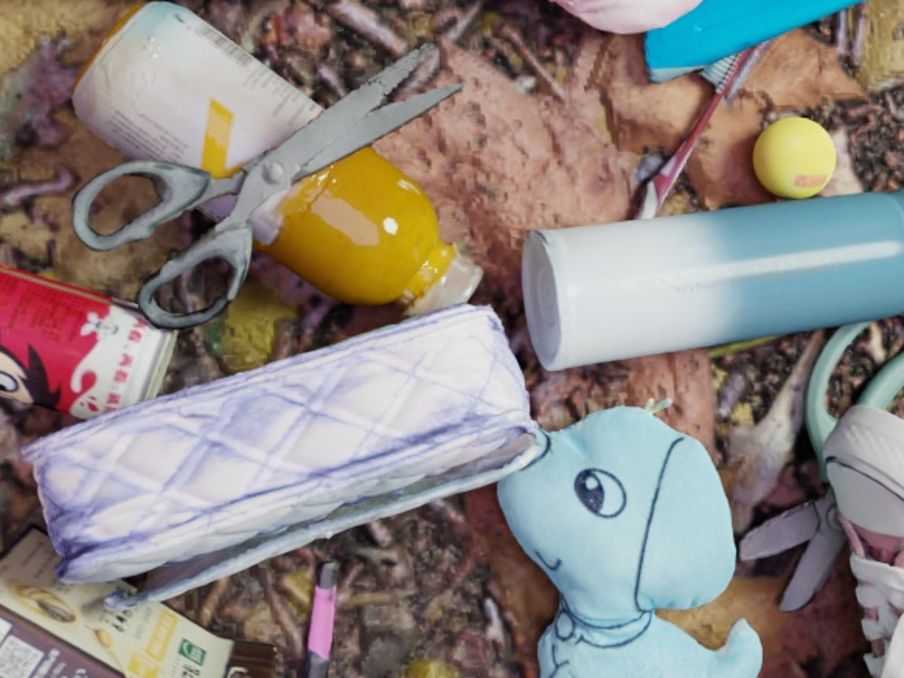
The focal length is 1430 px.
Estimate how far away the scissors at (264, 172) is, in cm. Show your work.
Opposite edges: (136, 300), (435, 51)
True size across the line of sight ≈ 15.9 cm
Size in the image = sqrt((435 - 136)^2 + (300 - 51)^2) = 389 px
Distance from the camera = focal length * true size / size in the image = 1430 * 15.9 / 389 = 58.4 cm
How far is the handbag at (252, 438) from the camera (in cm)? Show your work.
Opposite edges: (48, 536), (523, 376)
True size across the line of sight ≈ 20.6 cm
Size in the image = sqrt((523 - 48)^2 + (536 - 376)^2) = 501 px
Distance from the camera = focal length * true size / size in the image = 1430 * 20.6 / 501 = 58.8 cm
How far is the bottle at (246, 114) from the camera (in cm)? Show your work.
Opposite edges: (98, 46), (466, 300)
True size across the line of sight ≈ 19.8 cm
Size in the image = sqrt((466 - 98)^2 + (300 - 46)^2) = 447 px
Distance from the camera = focal length * true size / size in the image = 1430 * 19.8 / 447 = 63.3 cm
